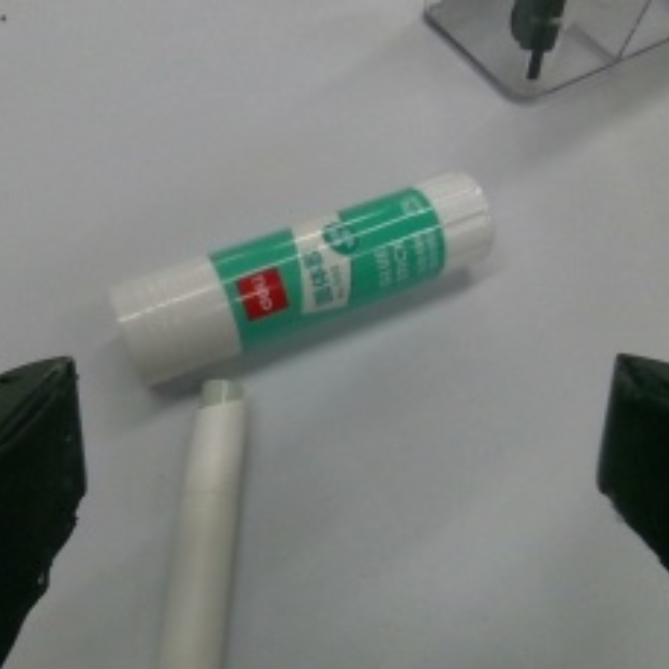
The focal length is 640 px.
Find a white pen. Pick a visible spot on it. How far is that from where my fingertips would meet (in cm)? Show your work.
Where the fingertips would meet: at (329, 392), depth ≈ 11.4 cm
White pen: at (205, 538), depth ≈ 13.8 cm
Forward = object depth - fingertip depth = 13.8 - 11.4 = 2.4 cm
Right of the fingertips ≈ -2.5 cm
Down from the fingertips ≈ 3.3 cm
Distance = sqrt(forward^2 + right^2 + down^2) = sqrt(2.4^2 + (-2.5)^2 + 3.3^2) = 4.8 cm
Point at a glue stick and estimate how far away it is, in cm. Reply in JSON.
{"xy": [308, 273], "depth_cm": 15.1}
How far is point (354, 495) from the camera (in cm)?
15.0
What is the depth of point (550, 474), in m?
0.152
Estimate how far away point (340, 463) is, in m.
0.154
